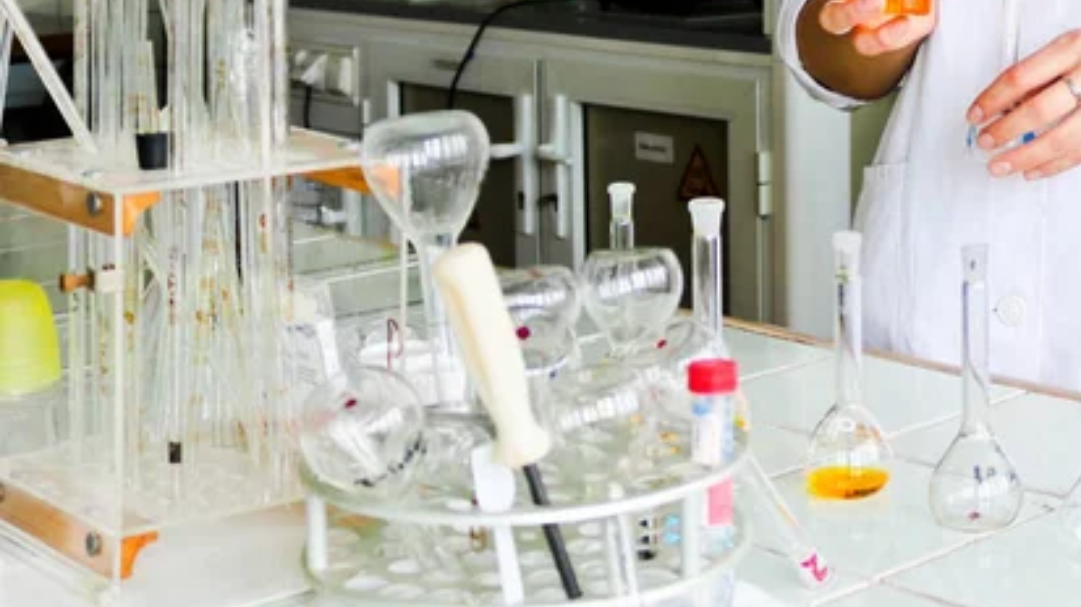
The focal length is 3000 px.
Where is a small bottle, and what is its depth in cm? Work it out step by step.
Pixel: (715, 446)
Edges: (713, 359), (715, 555)
Span in the image = √((715 - 713)² + (555 - 359)²) = 196 px
True span ≈ 10.0 cm
Depth = focal length · true span / span in the image = 3000 · 10.0 / 196 = 153.1 cm
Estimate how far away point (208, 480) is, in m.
1.68
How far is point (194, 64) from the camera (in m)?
1.72
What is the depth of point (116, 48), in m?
1.77
